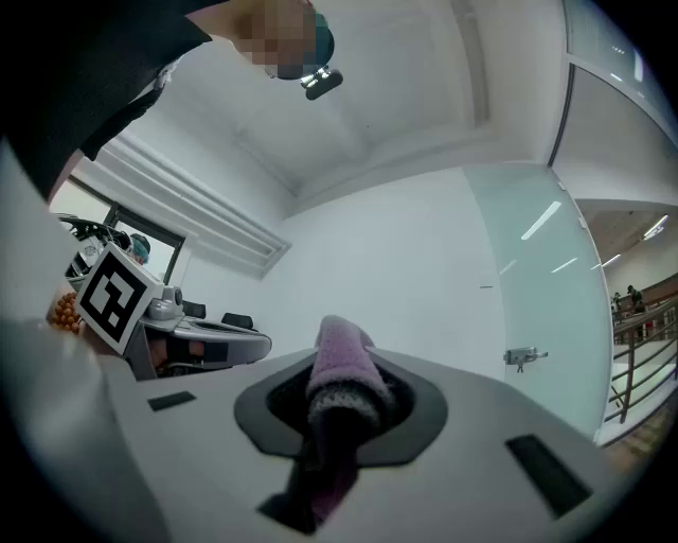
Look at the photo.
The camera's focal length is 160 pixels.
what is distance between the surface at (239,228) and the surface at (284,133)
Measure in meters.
1.404 meters
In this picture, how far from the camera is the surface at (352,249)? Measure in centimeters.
138.3 centimeters
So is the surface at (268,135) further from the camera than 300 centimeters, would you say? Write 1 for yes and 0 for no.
0
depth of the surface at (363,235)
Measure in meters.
1.360 meters
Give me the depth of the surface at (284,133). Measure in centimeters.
165.4 centimeters
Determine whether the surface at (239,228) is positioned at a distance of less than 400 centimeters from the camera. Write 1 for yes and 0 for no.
1
